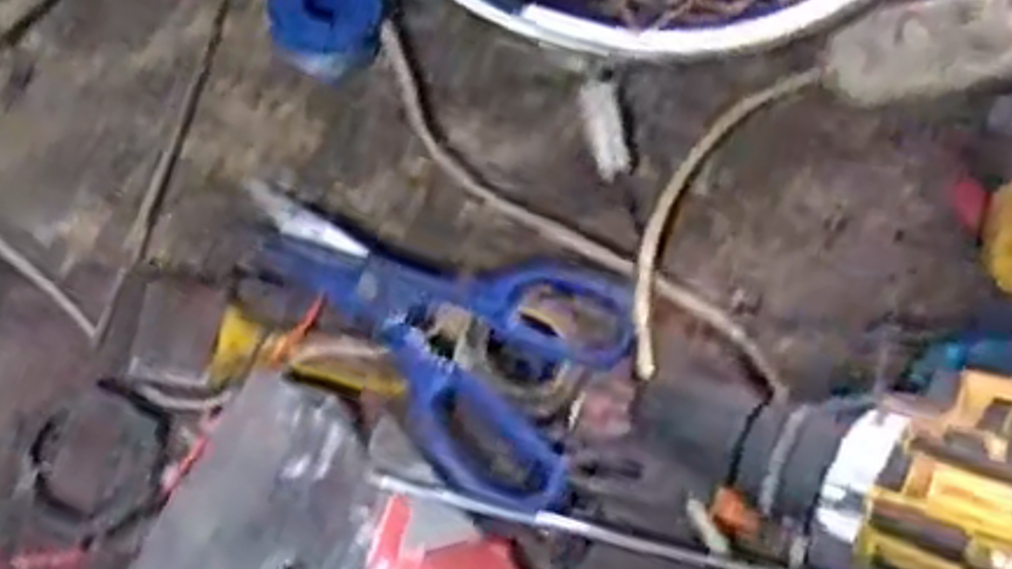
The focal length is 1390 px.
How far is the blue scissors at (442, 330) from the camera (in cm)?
60.4
